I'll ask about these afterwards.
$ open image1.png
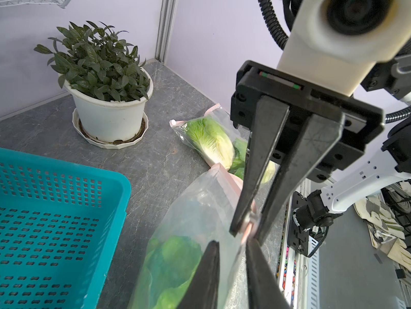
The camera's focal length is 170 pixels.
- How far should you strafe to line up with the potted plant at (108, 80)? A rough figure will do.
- 24 cm to the left
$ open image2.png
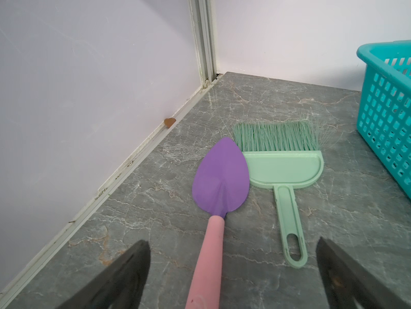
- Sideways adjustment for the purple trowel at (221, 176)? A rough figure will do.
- 1 cm to the left
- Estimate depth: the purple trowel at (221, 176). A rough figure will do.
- about 23 cm
